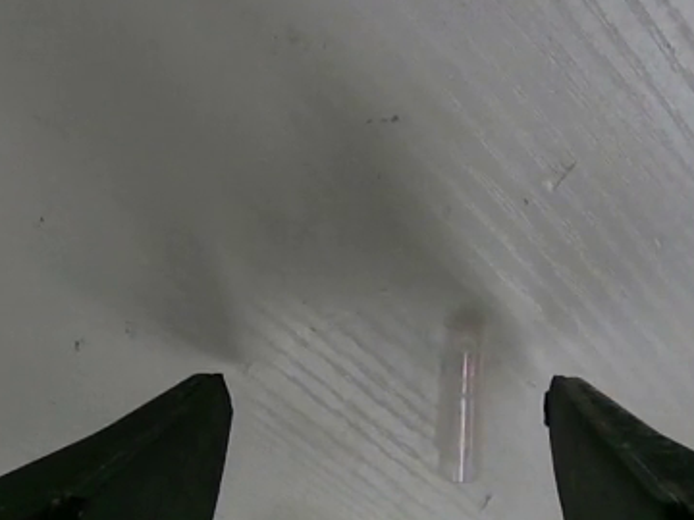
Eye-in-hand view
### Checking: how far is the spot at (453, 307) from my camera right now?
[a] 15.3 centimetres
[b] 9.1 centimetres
a

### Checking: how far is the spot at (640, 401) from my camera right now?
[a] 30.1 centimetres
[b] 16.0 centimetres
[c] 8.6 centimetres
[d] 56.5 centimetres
b

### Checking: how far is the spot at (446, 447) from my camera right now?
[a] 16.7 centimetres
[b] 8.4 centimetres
a

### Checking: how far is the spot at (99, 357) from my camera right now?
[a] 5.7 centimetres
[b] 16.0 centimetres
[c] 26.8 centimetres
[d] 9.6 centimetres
b

